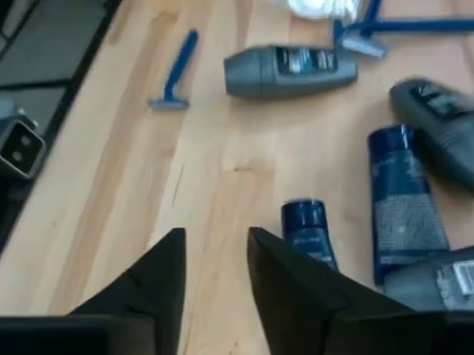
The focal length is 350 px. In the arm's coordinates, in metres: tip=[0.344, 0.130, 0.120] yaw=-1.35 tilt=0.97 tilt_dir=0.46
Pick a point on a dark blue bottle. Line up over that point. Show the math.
Dark blue bottle: at (304, 212)
Spot straight below the gripper: (277, 326)
Gap right in the picture ≈ 0.029 m
Gap up in the picture ≈ 0.063 m
Picture right, in the arm's axes = (cos(yaw), sin(yaw)) = (cos(-1.35), sin(-1.35)) = (0.219, -0.976)
Picture up, in the arm's axes = (-sin(yaw), cos(yaw)) = (0.976, 0.219)
Move = gap right × picture right + gap up × picture up = 0.029 × (0.219, -0.976) + 0.063 × (0.976, 0.219) = (0.068, -0.015) m
Goal = tip + move = (0.344, 0.130) + (0.068, -0.015) = (0.412, 0.115) m
Distance to move = √(0.068² + (-0.015)²) = 0.070 m
Lined up to begin with (within 0.02 m)? 0.070 ≥ 0.02, so no
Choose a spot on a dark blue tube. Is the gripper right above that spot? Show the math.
Dark blue tube: at (409, 237)
Spot straight below the gripper: (277, 326)
Gap right in the picture ≈ 0.087 m
Gap up in the picture ≈ 0.044 m
Picture right, in the arm's axes = (cos(yaw), sin(yaw)) = (cos(-1.35), sin(-1.35)) = (0.219, -0.976)
Picture up, in the arm's axes = (-sin(yaw), cos(yaw)) = (0.976, 0.219)
Move = gap right × picture right + gap up × picture up = 0.087 × (0.219, -0.976) + 0.044 × (0.976, 0.219) = (0.062, -0.075) m
Goal = tip + move = (0.344, 0.130) + (0.062, -0.075) = (0.406, 0.055) m
Distance to move = √(0.062² + (-0.075)²) = 0.097 m
Lined up (within 0.02 m)? 0.097 ≥ 0.02, so no
